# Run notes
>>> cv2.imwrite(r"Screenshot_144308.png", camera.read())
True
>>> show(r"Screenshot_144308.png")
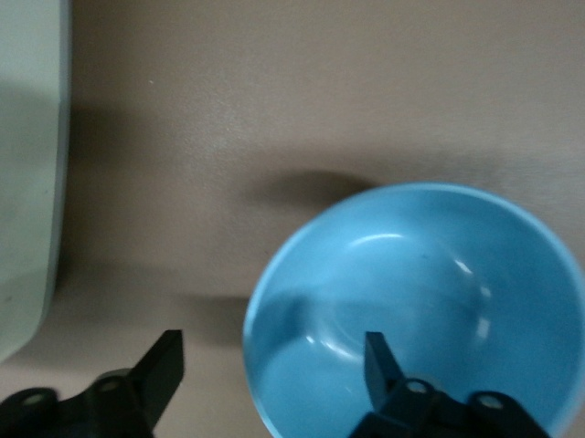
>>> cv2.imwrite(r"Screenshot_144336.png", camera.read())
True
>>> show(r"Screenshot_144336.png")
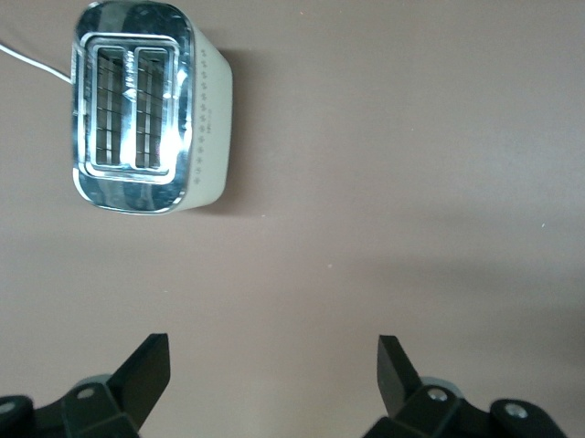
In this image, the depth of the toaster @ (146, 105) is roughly 44.7 cm.
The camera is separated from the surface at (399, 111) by 55.1 cm.
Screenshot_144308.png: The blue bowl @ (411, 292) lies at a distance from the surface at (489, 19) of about 13.0 cm.
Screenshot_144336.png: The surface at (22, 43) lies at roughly 60.5 cm from the camera.
